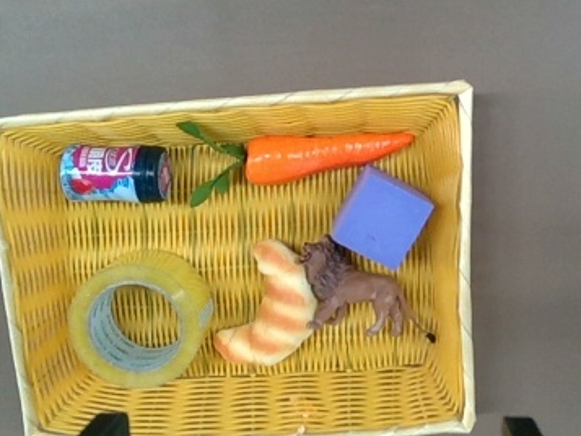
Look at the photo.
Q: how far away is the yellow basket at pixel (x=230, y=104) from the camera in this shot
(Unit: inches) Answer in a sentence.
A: The yellow basket at pixel (x=230, y=104) lies at roughly 19.3 in from the camera.
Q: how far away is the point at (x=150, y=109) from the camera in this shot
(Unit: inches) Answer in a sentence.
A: The point at (x=150, y=109) lies at roughly 19.6 in from the camera.
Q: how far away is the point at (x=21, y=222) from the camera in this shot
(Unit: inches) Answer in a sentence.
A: The point at (x=21, y=222) lies at roughly 21.8 in from the camera.
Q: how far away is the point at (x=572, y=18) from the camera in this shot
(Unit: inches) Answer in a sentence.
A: The point at (x=572, y=18) lies at roughly 20.0 in from the camera.
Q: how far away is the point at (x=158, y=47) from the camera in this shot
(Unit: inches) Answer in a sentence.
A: The point at (x=158, y=47) lies at roughly 21.9 in from the camera.
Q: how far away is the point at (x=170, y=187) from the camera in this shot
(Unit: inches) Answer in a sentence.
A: The point at (x=170, y=187) lies at roughly 22.4 in from the camera.
